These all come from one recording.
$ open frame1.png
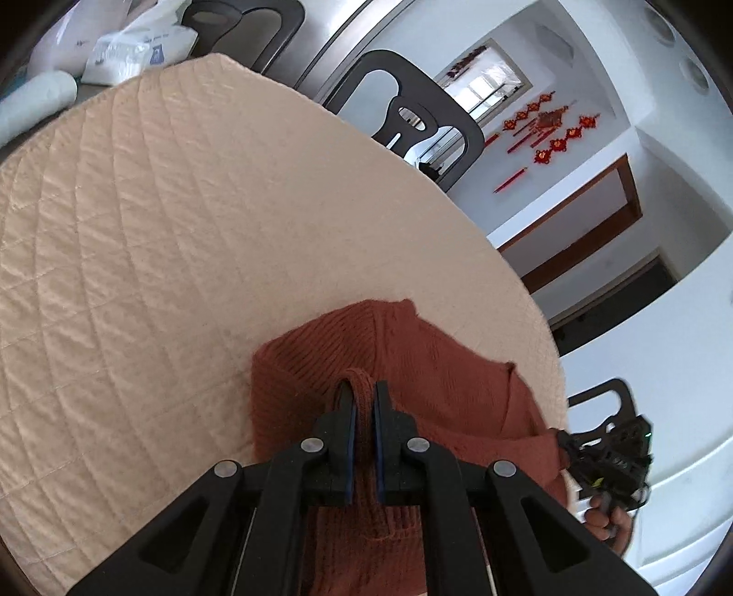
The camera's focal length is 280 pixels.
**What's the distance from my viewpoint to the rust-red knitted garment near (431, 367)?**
8.1 inches

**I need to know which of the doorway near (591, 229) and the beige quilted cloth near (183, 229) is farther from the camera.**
The doorway

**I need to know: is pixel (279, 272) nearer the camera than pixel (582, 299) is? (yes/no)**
Yes

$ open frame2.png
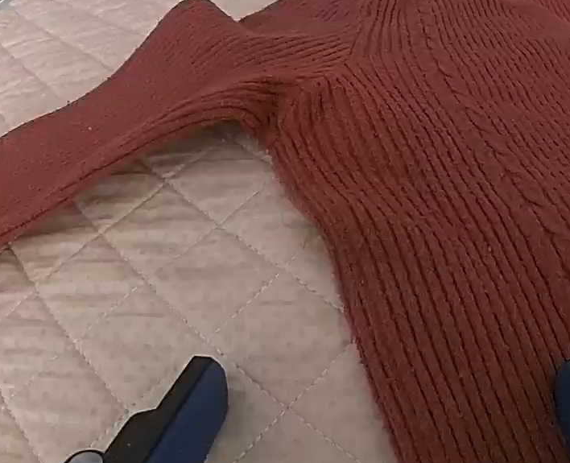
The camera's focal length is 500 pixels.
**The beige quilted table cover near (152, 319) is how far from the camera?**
5.5 inches

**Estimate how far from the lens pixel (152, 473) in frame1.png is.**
3.0 inches

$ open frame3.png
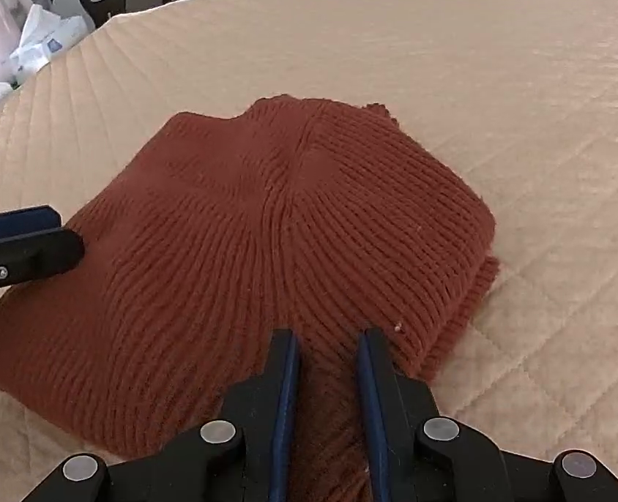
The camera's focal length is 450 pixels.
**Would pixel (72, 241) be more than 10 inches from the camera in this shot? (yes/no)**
No

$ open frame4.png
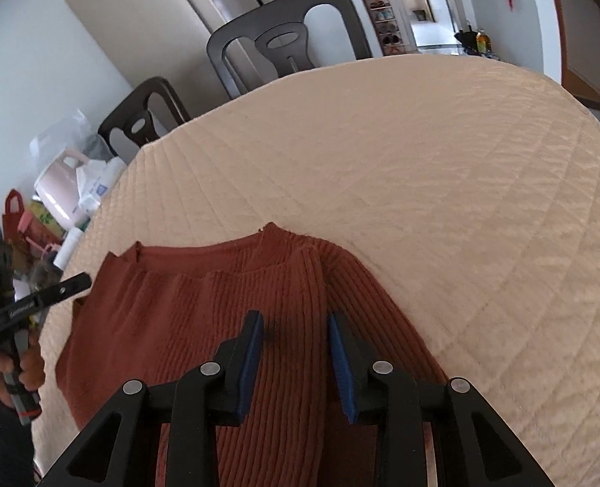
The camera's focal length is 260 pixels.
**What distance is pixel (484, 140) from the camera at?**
6.1 inches

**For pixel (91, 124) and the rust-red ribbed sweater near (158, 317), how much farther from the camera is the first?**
20.1 inches

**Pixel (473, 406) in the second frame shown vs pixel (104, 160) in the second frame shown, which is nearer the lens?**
Pixel (473, 406) in the second frame shown

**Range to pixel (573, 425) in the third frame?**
4.6 inches

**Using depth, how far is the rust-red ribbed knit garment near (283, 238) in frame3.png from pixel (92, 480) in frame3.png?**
4.1 inches

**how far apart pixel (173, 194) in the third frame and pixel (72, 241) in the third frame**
1.9 inches

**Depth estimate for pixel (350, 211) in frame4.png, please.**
6.7 inches

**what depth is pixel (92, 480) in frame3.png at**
2.5 inches

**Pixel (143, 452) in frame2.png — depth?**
3.1 inches

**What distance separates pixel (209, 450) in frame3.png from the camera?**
2.9 inches

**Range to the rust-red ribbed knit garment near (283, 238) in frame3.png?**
6.1 inches

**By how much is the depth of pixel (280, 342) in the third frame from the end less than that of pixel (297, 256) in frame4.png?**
0.8 inches

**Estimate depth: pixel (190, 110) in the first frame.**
7.1 inches

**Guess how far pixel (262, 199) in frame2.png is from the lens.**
6.4 inches

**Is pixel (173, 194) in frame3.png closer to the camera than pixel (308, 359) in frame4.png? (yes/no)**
No

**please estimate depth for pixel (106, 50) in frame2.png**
10.1 inches

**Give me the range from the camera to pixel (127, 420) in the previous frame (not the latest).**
4.7 inches

